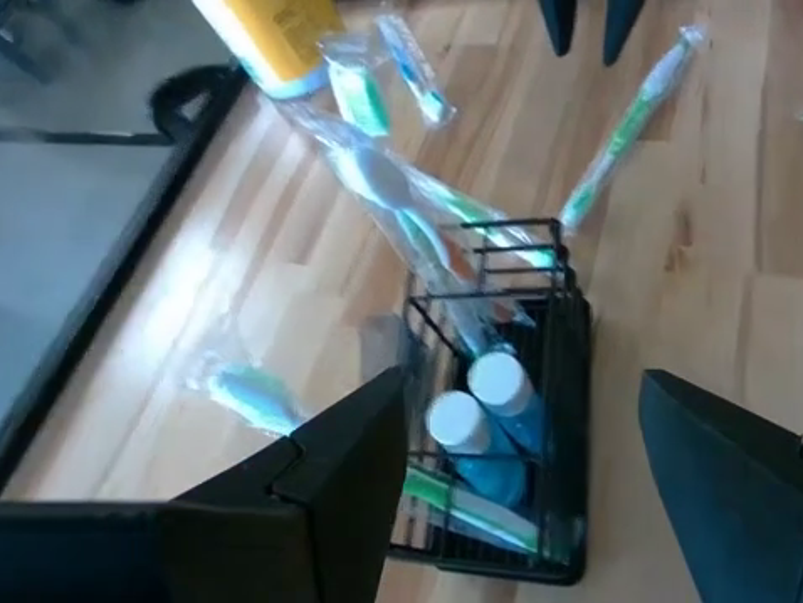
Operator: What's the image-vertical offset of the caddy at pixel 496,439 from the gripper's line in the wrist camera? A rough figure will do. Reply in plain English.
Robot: I'd say 8 cm down.
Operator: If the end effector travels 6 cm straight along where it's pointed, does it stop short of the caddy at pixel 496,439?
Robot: Yes.
